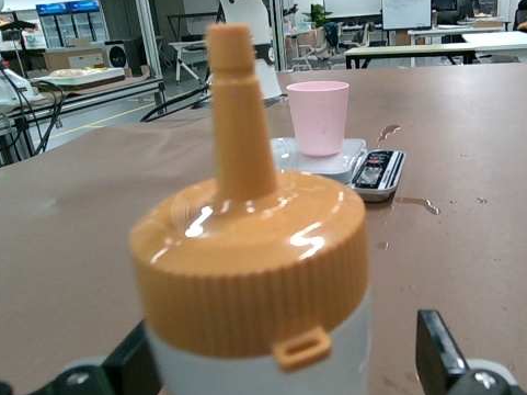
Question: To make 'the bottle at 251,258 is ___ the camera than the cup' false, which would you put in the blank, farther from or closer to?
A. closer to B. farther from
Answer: B

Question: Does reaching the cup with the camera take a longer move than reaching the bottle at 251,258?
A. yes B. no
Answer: A

